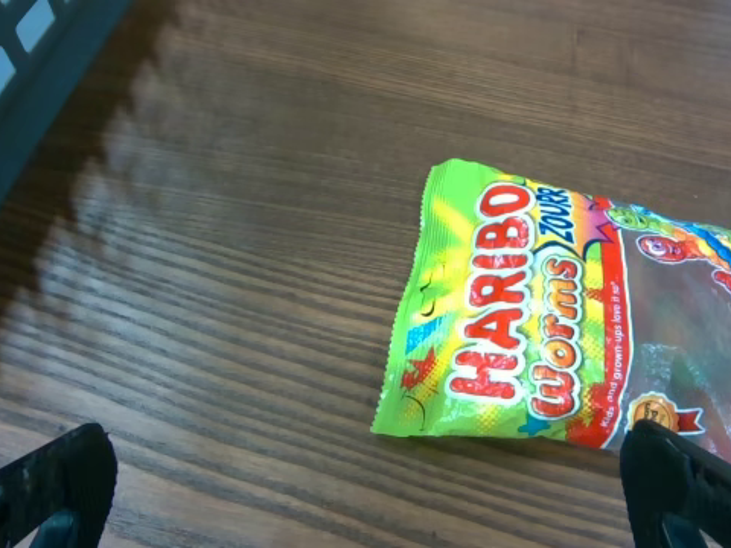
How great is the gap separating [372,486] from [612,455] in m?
0.099

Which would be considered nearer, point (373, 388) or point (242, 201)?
point (373, 388)

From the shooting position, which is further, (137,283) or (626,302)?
(137,283)

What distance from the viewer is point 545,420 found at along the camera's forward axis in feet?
0.560

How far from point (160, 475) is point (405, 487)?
0.300 ft

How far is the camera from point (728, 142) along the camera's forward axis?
28.7cm

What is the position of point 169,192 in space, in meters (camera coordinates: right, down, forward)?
(-0.095, -0.039, 0.240)

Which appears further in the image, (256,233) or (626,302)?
(256,233)

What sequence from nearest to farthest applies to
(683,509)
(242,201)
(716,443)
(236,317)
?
(683,509) → (716,443) → (236,317) → (242,201)

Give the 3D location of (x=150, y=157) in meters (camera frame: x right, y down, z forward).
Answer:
(-0.108, -0.059, 0.249)

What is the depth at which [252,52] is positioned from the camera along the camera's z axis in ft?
0.955

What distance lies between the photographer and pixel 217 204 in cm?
23.9

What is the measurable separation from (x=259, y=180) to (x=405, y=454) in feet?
0.480

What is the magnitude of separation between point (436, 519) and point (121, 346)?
14.3 cm

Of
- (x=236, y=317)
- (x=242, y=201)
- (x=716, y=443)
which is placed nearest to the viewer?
(x=716, y=443)

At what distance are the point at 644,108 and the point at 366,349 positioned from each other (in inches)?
9.07

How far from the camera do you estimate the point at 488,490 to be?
189 millimetres

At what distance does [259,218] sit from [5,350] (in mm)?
117

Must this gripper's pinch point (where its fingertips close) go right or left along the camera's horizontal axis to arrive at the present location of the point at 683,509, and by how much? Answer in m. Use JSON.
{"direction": "right", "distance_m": 0.049}

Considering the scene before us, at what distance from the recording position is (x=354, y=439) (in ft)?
0.635

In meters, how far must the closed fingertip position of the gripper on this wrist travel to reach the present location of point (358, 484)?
0.102

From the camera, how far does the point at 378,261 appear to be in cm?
23.1

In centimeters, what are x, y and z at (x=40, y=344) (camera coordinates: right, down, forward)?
(-13.2, 2.9, 20.1)

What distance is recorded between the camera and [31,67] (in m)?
0.215

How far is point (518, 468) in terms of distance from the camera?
193 mm

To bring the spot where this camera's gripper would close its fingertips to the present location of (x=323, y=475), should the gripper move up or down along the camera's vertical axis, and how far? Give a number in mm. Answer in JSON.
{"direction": "down", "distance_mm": 42}

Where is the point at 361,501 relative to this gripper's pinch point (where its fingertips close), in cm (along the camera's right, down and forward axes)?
(-0.2, 5.1, 8.8)
